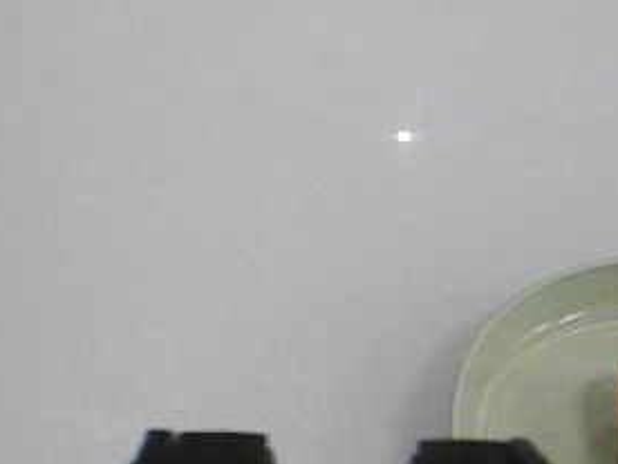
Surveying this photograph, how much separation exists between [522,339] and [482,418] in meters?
0.042

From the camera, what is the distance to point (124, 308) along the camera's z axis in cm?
46.0

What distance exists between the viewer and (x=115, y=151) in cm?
54.0

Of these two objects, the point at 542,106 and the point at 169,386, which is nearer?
the point at 169,386

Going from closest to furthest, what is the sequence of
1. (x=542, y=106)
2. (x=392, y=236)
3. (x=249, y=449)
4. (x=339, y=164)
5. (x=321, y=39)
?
(x=249, y=449)
(x=392, y=236)
(x=339, y=164)
(x=542, y=106)
(x=321, y=39)

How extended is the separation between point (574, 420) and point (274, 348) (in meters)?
0.121

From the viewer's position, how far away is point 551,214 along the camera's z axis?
51.3 centimetres

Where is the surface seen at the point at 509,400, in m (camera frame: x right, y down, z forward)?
(0.074, 0.062, 0.404)

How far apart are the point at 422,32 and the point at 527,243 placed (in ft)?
0.614

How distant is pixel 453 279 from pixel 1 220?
0.204m

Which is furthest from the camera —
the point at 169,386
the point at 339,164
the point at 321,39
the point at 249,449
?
the point at 321,39

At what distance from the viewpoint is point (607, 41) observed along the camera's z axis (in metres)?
0.633

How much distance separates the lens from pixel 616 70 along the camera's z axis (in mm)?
611

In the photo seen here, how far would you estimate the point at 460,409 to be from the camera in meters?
0.382

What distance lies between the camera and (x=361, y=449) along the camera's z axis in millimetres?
404

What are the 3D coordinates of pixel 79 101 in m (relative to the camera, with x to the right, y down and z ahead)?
(-0.118, -0.067, 0.572)

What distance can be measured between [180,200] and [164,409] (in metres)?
0.125

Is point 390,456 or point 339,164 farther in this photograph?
point 339,164

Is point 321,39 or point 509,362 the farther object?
point 321,39

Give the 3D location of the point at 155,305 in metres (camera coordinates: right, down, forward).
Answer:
(-0.064, 0.031, 0.461)

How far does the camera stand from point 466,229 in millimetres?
503

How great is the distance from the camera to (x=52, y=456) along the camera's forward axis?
0.402 metres
